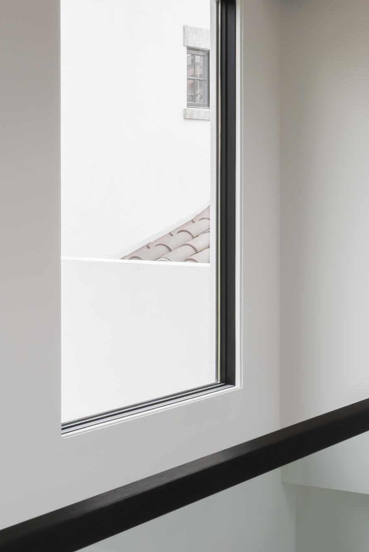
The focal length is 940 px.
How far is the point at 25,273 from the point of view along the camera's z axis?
11.9 feet

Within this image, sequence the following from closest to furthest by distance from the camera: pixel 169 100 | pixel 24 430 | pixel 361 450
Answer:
1. pixel 361 450
2. pixel 24 430
3. pixel 169 100

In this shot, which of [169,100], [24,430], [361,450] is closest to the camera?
[361,450]

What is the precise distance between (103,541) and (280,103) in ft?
14.0

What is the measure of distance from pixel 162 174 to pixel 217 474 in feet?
11.1

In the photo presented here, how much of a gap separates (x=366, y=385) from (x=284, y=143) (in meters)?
1.38

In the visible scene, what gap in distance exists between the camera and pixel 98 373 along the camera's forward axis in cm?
419

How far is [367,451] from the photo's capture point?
1.72m

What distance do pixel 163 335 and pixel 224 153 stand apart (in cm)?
100

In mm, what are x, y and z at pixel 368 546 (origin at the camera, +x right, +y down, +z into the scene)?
(341, 502, 1755)

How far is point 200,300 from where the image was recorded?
4862 mm

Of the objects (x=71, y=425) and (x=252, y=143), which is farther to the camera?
(x=252, y=143)

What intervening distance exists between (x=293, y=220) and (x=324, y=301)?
0.47 meters

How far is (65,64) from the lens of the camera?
3907 mm

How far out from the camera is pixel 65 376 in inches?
157

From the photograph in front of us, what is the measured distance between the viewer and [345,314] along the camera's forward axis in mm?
5015

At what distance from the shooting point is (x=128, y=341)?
14.5 ft

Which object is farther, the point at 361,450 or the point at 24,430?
the point at 24,430

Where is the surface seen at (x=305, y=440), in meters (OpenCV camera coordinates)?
(0.19, 0.26, 1.47)

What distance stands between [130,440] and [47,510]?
0.58 metres

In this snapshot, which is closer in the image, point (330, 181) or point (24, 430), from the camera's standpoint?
point (24, 430)

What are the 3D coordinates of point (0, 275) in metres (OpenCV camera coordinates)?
(-0.70, 0.00, 3.52)

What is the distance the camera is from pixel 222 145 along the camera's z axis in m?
4.86
